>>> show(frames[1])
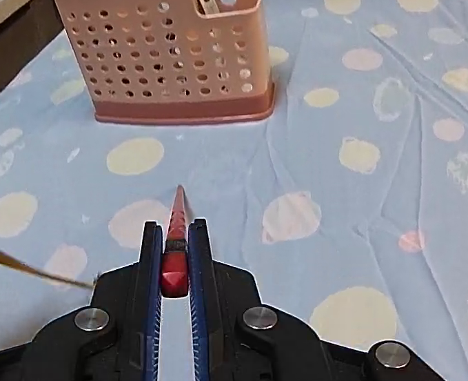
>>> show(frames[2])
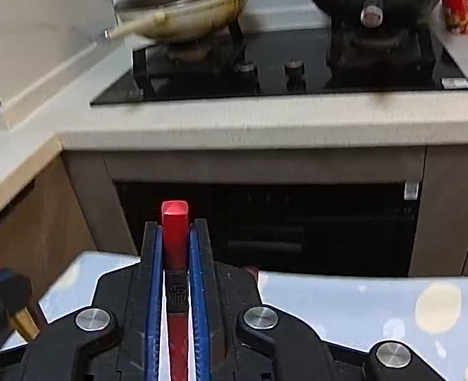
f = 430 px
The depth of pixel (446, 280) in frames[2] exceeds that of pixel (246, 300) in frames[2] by 31.0 cm.
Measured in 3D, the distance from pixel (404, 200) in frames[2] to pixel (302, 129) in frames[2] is 23.1 cm.
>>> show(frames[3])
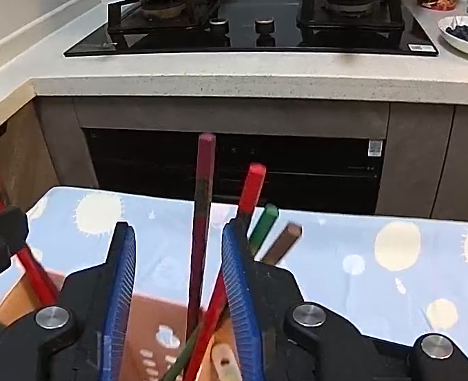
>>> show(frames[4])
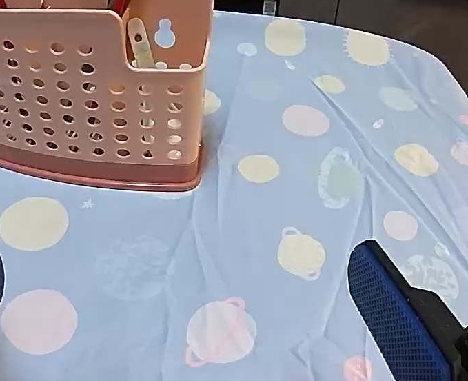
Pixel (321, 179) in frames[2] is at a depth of 72.3 cm.
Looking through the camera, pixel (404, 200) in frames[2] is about 71.4 cm away.
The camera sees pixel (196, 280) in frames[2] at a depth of 9.9 cm.
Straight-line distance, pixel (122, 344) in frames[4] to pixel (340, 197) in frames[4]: 19.8 cm.
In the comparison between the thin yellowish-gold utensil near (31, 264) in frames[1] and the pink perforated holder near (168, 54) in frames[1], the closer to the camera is the thin yellowish-gold utensil.
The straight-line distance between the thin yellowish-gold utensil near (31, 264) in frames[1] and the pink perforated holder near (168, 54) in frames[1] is 20.7 cm.
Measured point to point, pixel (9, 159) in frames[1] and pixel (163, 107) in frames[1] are 17.1 cm apart.
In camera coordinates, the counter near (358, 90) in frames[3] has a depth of 65.4 cm.
